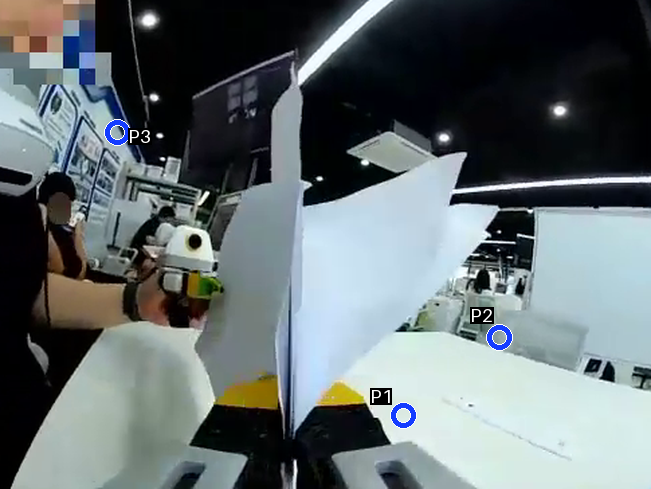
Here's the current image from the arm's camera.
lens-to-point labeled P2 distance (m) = 1.0
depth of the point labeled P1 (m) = 0.4
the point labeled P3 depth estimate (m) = 2.8
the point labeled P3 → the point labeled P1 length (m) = 4.1
